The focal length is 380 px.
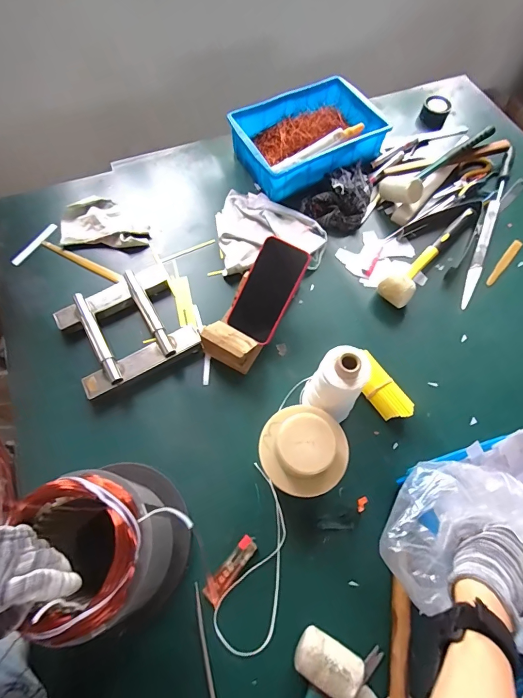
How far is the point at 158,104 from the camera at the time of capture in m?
1.265

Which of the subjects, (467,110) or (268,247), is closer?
(268,247)

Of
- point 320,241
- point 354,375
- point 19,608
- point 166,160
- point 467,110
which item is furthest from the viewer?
point 467,110

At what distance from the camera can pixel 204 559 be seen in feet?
1.708

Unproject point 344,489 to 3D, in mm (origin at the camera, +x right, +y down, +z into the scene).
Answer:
(118, 199, 558)

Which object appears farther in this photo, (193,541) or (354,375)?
(193,541)

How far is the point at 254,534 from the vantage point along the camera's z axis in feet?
1.751

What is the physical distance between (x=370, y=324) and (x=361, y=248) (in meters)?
0.165

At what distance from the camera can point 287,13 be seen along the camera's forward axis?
119.7 centimetres

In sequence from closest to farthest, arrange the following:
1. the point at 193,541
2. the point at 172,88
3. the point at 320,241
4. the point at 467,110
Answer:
the point at 193,541 → the point at 320,241 → the point at 467,110 → the point at 172,88

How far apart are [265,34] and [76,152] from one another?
0.775 meters

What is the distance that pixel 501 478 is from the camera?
1.522 ft

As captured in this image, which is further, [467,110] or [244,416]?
[467,110]

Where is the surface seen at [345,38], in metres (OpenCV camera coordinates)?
(0.292, -1.085, 1.305)

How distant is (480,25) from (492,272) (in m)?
1.152

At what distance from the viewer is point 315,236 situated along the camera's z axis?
2.384ft

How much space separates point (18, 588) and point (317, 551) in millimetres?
353

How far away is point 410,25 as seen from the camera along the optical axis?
50.35 inches

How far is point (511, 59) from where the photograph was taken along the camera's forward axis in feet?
4.445

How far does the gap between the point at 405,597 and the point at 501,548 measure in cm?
14.9

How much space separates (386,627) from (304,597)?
104mm

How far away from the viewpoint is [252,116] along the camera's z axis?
0.786 metres

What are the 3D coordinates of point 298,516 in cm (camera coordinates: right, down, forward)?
(5.1, 23.2, 54.2)
